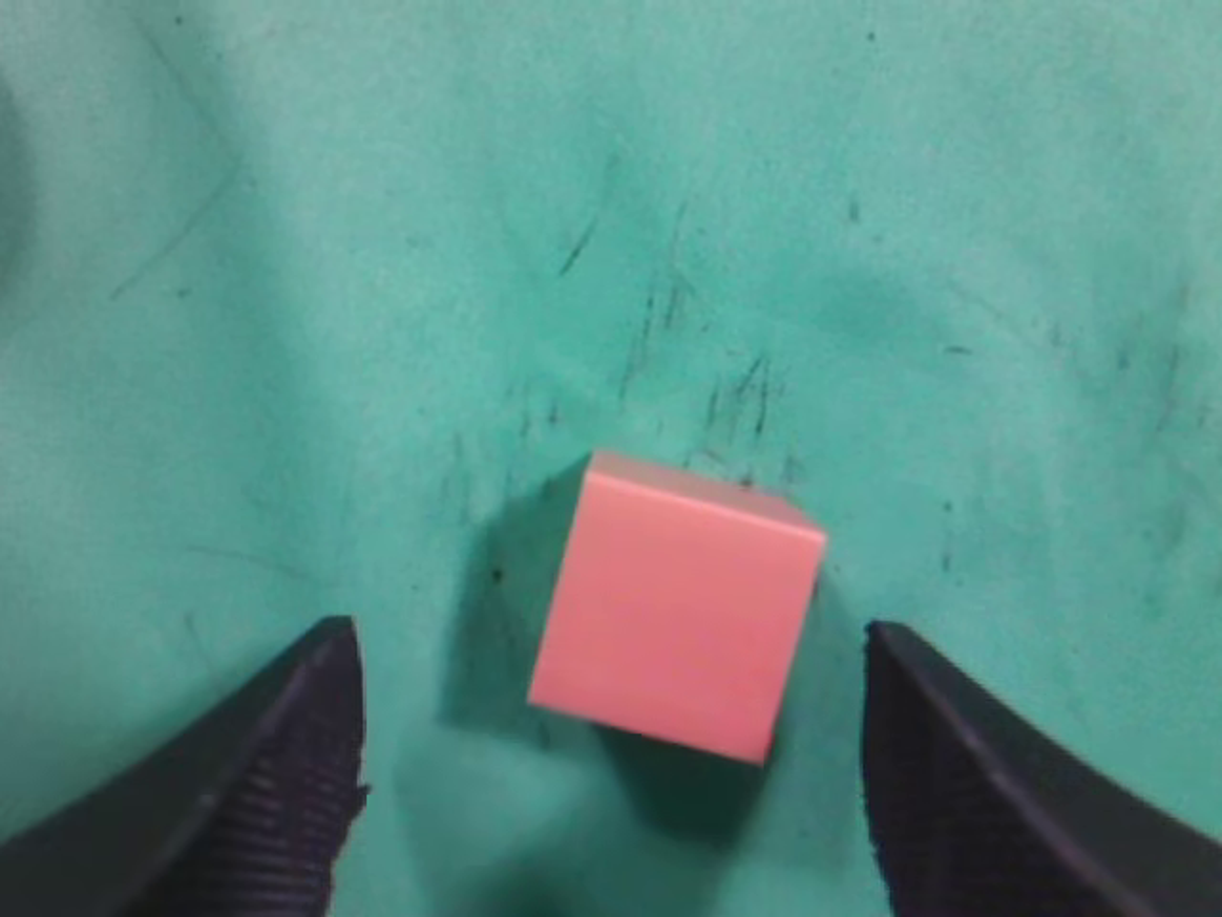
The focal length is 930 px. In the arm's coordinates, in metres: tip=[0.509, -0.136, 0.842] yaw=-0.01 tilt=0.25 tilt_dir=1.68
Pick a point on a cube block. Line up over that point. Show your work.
Cube block: pixel (676, 606)
Where the gripper would land: (606, 620)
Offset right in the image ≈ 0.009 m
Offset up in the image ≈ 0.002 m
Image right, in the arm's axes = (cos(yaw), sin(yaw)) = (cos(-0.01), sin(-0.01)) = (1.000, -0.010)
Image up, in the arm's axes = (-sin(yaw), cos(yaw)) = (0.010, 1.000)
Move = offset right · image right + offset up · image up = 0.009 · (1.000, -0.010) + 0.002 · (0.010, 1.000) = (0.009, 0.002) m
New position = tip + move = (0.509, -0.136) + (0.009, 0.002) = (0.518, -0.134) m
Length of the move = √(0.009² + 0.002²) = 0.009 m
Already lined up (within 0.02 m)? 0.009 < 0.02, so yes
